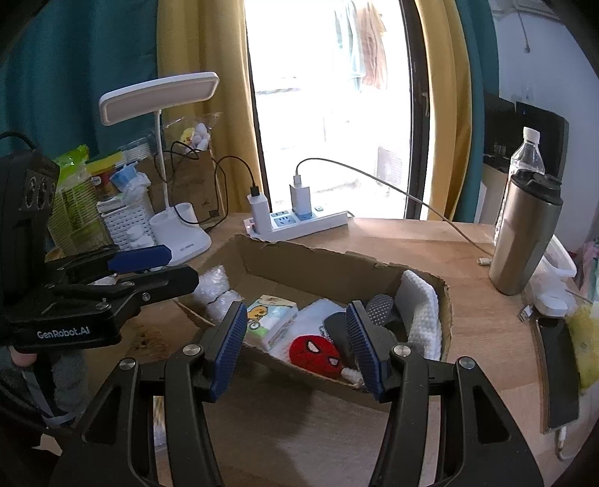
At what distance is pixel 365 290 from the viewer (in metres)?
0.243

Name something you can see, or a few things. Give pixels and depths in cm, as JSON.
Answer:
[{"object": "cardboard box", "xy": [337, 266], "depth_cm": 24.8}]

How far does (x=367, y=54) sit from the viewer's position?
1.060 metres

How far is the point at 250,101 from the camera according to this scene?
47.0 cm

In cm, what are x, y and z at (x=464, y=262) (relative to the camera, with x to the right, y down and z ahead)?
(27.0, 2.7, 29.6)

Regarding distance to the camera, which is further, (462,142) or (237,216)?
(462,142)

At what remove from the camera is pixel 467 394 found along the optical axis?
1.83 inches

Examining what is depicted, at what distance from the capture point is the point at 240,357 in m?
0.224

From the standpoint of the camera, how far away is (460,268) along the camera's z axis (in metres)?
0.287

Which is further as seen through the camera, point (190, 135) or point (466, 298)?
point (190, 135)

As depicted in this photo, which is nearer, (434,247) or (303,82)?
(434,247)

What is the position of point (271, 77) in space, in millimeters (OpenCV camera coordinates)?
(-186, -1248, 1387)

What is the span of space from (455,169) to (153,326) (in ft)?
3.506

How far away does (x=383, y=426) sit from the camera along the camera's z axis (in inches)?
5.68

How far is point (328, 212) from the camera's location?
42.3 centimetres

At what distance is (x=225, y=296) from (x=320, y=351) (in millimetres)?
113

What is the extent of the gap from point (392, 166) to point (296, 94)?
903mm

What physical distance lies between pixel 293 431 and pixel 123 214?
435 mm
